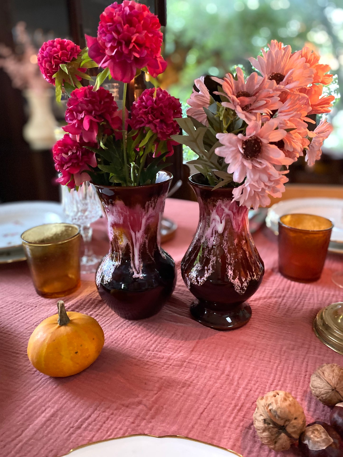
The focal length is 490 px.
> Report the depth value at the amber glass votive holder seen at (53, 258). Tell me briefly.
About 58.9 cm from the camera.
> how far the surface at (337, 353) from the crystal cut glass goblet seen at (83, 217)
Tell me briefly.
39.7 cm
> How far off is the vase foot seen at (220, 315) from whoever took this picture? Tell me briefly.
53.9 cm.
> Estimate, in the real 3D scene, the distance from the small orange pumpkin seen at (65, 343) to the vase foot seen at (220, 315). Tell me briefly.
roughly 17.3 cm
> Please identify which of the crystal cut glass goblet seen at (83, 217) and the surface at (157, 154) is nearest the camera. Answer in a sentence.
The surface at (157, 154) is the nearer one.
> Find out if the drip glaze vase seen at (221, 259) is farther than 70 cm from the camera
Nope
> Is the small orange pumpkin seen at (65, 343) nearer to the camera than the walnut seen at (279, 420), or the other way round? Answer in a sentence.
The walnut is nearer the lens.
> Who's farther from the camera here, the surface at (148, 109) or the surface at (342, 293)? Answer in a sentence.
The surface at (342, 293) is farther.
